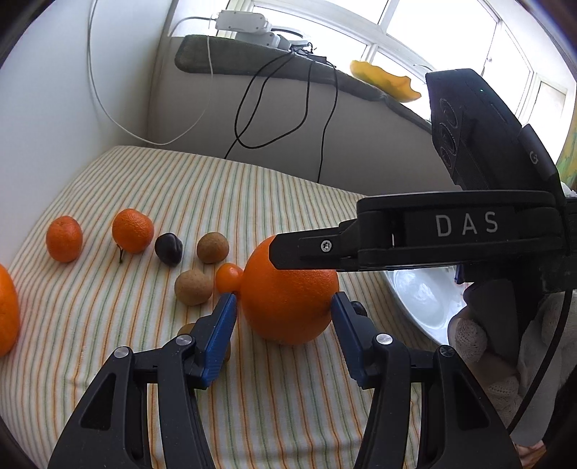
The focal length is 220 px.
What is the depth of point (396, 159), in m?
0.470
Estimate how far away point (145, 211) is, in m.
0.187
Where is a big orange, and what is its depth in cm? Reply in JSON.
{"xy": [285, 305], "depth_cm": 11.2}
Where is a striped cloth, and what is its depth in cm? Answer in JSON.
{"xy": [287, 407], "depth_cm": 10.9}
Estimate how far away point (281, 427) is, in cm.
9.8
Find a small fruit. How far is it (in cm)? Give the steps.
Location: (211, 248)
Edges: (209, 232), (215, 262)
Size in pixels = √((215 − 209)² + (262 − 232)²) = 31 px
Actual size ≈ 2.4 cm
Distance = focal length × actual size ÷ size in pixels = 220 × 2.4 ÷ 31 = 17.0 cm
